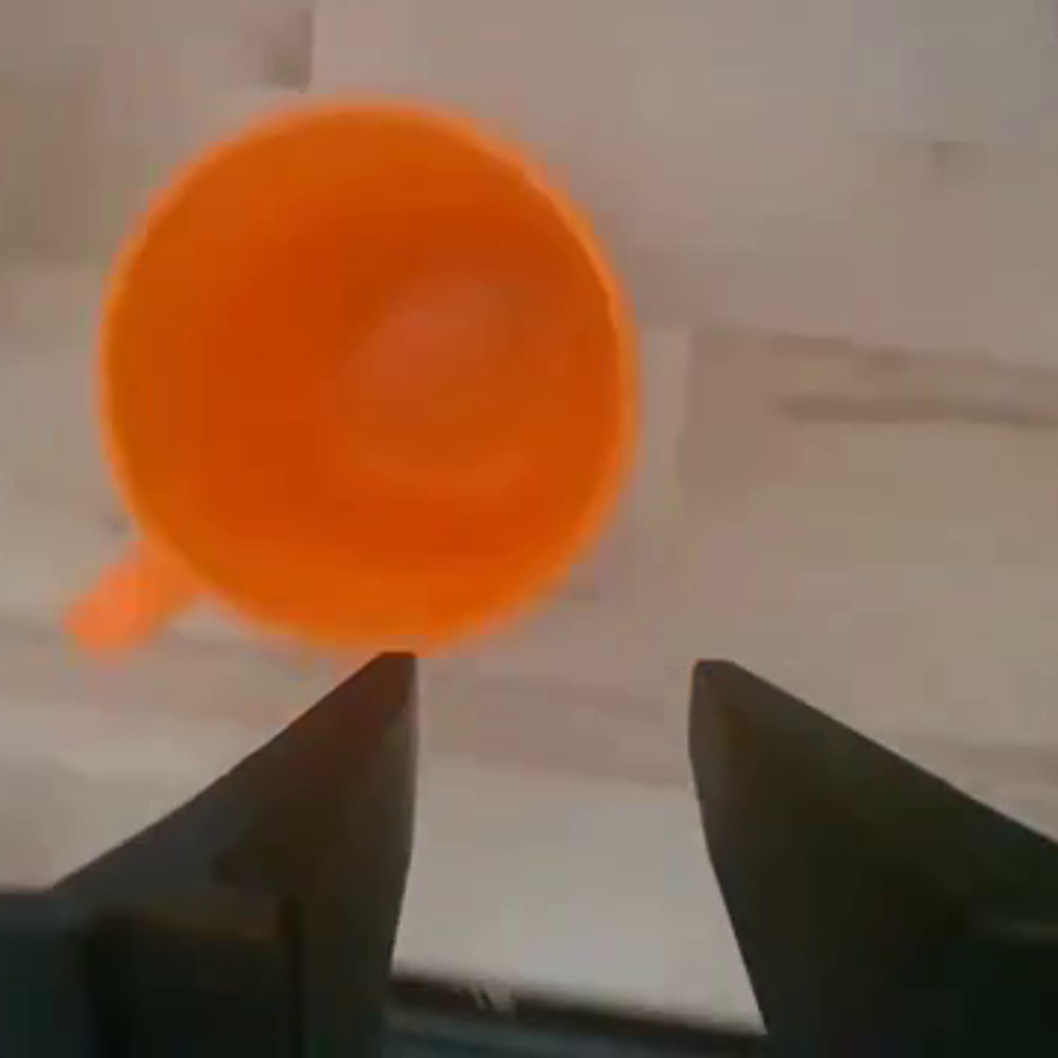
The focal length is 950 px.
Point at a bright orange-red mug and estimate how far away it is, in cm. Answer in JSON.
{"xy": [368, 362], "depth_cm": 21.7}
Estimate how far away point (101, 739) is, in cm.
26.6
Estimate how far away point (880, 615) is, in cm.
23.5
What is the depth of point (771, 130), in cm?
21.1
